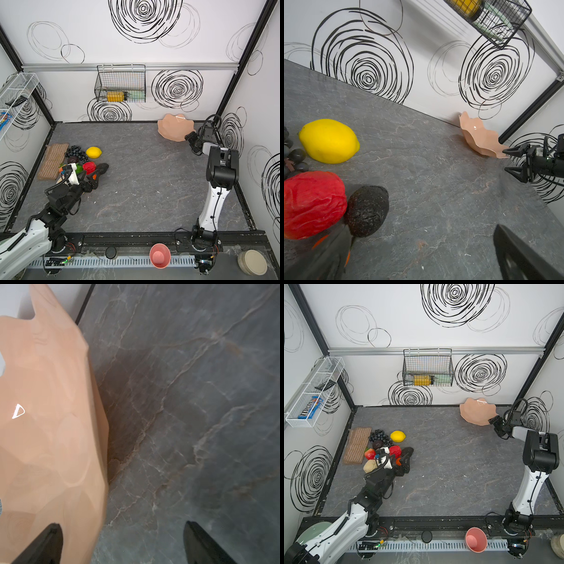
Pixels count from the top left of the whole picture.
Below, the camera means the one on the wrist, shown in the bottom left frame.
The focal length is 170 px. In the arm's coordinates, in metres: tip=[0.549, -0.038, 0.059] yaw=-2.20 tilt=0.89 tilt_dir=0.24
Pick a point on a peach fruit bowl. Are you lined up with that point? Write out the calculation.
Peach fruit bowl: at (42, 415)
Going straight down, the gripper lands at: (159, 509)
Offset right in the image ≈ -0.154 m
Offset up in the image ≈ 0.081 m
Image right, in the arm's axes = (cos(yaw), sin(yaw)) = (cos(-2.20), sin(-2.20)) = (-0.589, -0.808)
Image up, in the arm's axes = (-sin(yaw), cos(yaw)) = (0.808, -0.589)
Move = offset right × image right + offset up × image up = -0.154 × (-0.589, -0.808) + 0.081 × (0.808, -0.589) = (0.156, 0.077) m
Goal = tip + move = (0.549, -0.038) + (0.156, 0.077) = (0.705, 0.039) m
Distance to move = √(0.156² + 0.077²) = 0.174 m
Lined up (within 0.02 m)? 0.174 ≥ 0.02, so no
